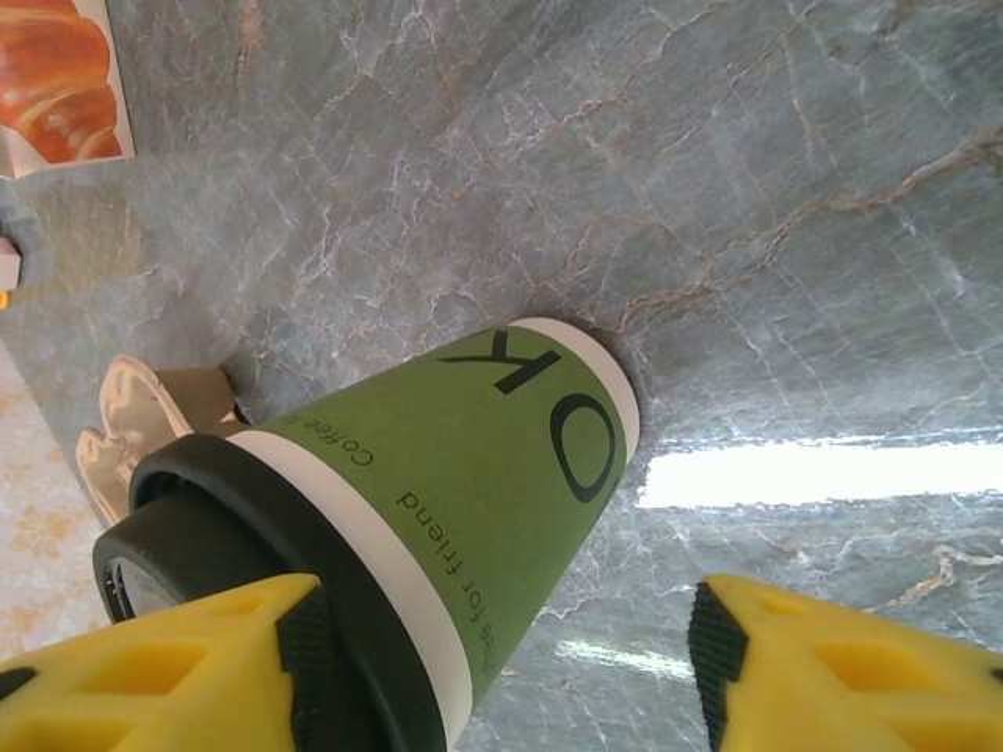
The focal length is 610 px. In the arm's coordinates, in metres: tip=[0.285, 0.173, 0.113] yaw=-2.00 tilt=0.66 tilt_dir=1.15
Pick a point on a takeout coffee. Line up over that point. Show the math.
Takeout coffee: pixel (472, 472)
Spot straight below the gripper: (734, 373)
Offset right in the picture ≈ -0.027 m
Offset up in the picture ≈ 0.000 m
Picture right, in the arm's axes = (cos(yaw), sin(yaw)) = (cos(-2.00), sin(-2.00)) = (-0.416, -0.909)
Picture up, in the arm's axes = (-sin(yaw), cos(yaw)) = (0.909, -0.416)
Move = offset right × picture right + offset up × picture up = -0.027 × (-0.416, -0.909) + 0.000 × (0.909, -0.416) = (0.011, 0.025) m
Goal = tip + move = (0.285, 0.173) + (0.011, 0.025) = (0.296, 0.198) m
Length of the move = √(0.011² + 0.025²) = 0.027 m
Lined up to begin with (within 0.02 m)? 0.027 ≥ 0.02, so no
